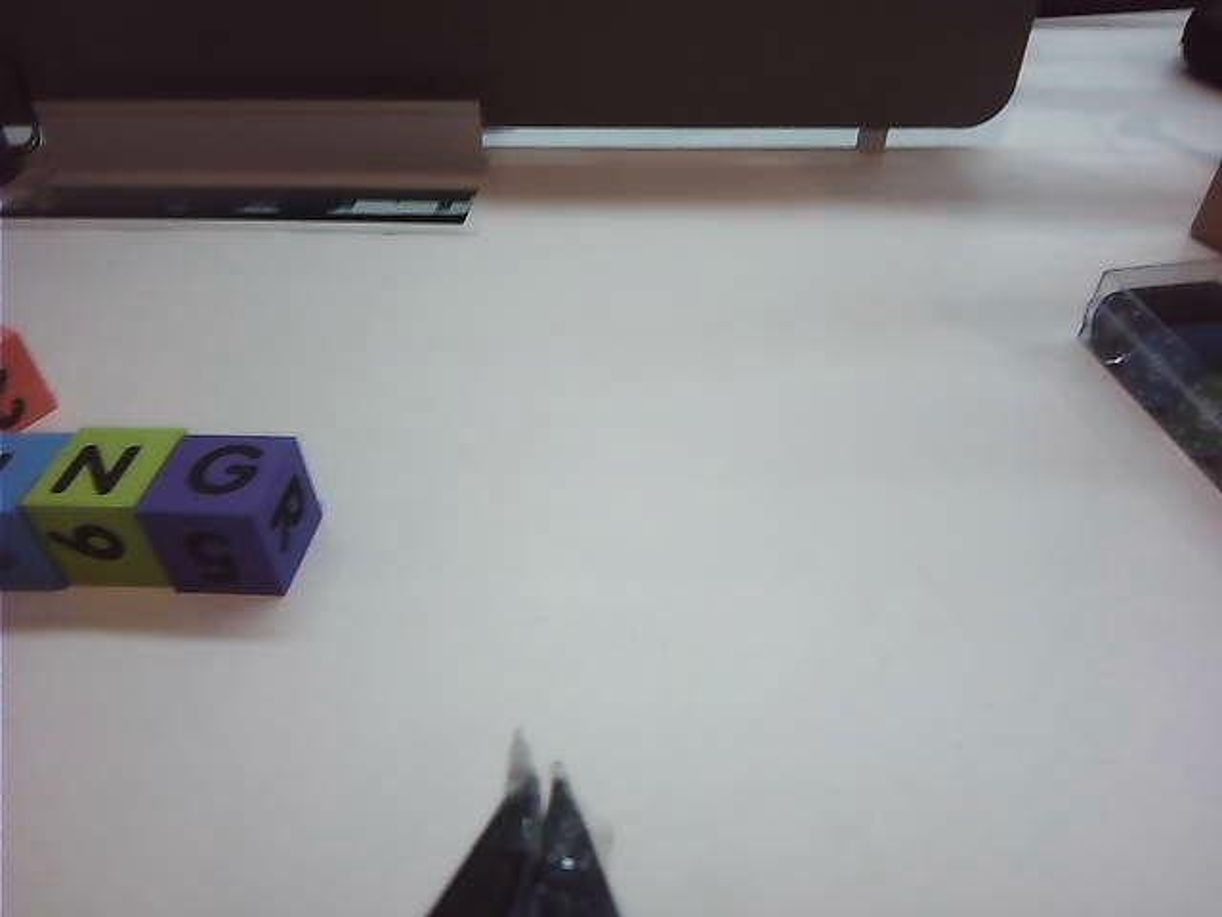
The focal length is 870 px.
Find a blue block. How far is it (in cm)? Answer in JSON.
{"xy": [27, 568], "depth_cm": 37.9}
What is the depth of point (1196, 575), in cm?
38.4
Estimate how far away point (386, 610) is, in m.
0.38
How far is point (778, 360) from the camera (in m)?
0.52
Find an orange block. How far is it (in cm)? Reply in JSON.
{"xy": [27, 400], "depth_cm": 47.6}
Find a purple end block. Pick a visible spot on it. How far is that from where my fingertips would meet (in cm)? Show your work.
Where the fingertips would meet: at (540, 793), depth ≈ 9.6 cm
Purple end block: at (231, 514), depth ≈ 35.4 cm
Forward = object depth - fingertip depth = 35.4 - 9.6 = 25.8 cm
Right of the fingertips ≈ -14.9 cm
Down from the fingertips ≈ -1.3 cm
Straight-line distance = √(forward² + right² + down²) = √(25.8² + (-14.9)² + (-1.3)²) = 29.8 cm
